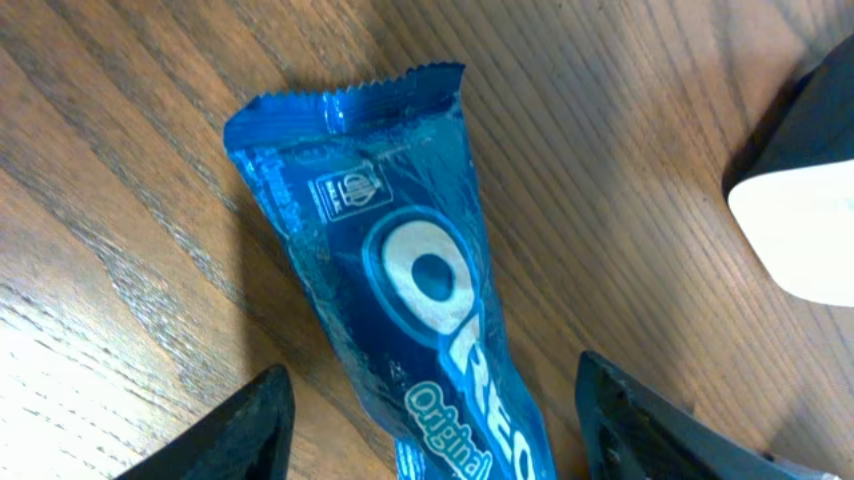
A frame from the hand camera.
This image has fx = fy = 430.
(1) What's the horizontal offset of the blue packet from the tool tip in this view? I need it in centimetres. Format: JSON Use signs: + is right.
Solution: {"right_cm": -1.5}
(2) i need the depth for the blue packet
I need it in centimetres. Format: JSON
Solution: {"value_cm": 9.4}
